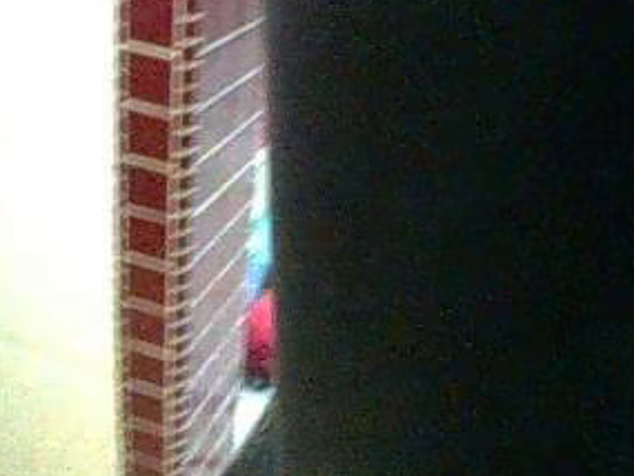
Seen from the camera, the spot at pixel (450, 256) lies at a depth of 68 mm.
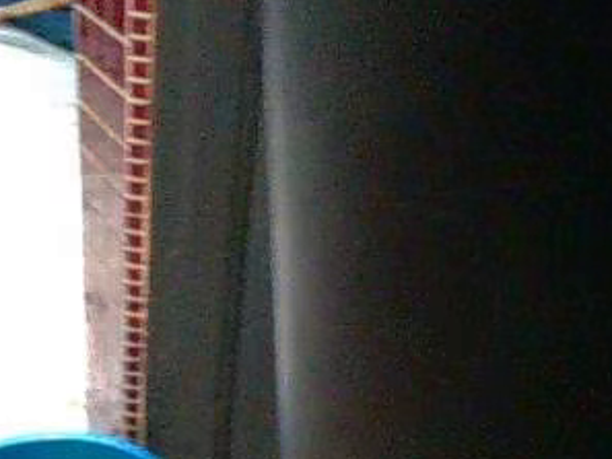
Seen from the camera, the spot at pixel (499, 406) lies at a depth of 69 mm.
